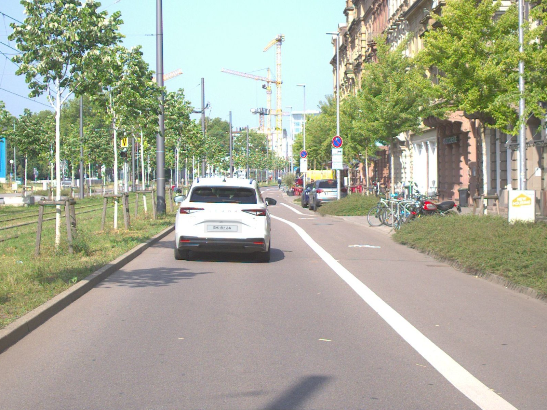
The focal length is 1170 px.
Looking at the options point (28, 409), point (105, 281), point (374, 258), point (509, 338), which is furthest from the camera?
point (374, 258)

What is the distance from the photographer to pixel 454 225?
2838 cm

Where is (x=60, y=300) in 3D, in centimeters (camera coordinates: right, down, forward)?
(-240, 107, 1315)

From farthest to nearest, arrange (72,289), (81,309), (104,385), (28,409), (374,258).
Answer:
(374,258)
(72,289)
(81,309)
(104,385)
(28,409)

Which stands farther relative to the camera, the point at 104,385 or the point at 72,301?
the point at 72,301

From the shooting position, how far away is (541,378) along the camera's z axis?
31.1ft

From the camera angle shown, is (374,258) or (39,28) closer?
(39,28)

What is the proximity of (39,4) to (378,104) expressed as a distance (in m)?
32.3

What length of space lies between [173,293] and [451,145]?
51.6m

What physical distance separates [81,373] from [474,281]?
428 inches

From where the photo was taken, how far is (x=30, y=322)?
36.7 feet

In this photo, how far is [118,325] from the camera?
12.0 metres

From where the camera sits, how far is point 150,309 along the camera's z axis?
44.8 feet

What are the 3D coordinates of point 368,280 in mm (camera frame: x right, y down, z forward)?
(1505, 1188, 18543)

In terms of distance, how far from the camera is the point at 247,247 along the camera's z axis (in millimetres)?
21202

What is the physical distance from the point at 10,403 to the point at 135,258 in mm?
13192

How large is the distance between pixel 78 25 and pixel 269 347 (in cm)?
1242

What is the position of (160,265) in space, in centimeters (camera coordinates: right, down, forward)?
(-194, 103, 2006)

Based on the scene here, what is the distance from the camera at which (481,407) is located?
8.04 metres

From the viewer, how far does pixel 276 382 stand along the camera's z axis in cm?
899

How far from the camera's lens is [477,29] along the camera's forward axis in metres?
31.2

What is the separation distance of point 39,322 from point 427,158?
65.7 m

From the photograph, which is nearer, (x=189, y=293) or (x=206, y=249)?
(x=189, y=293)
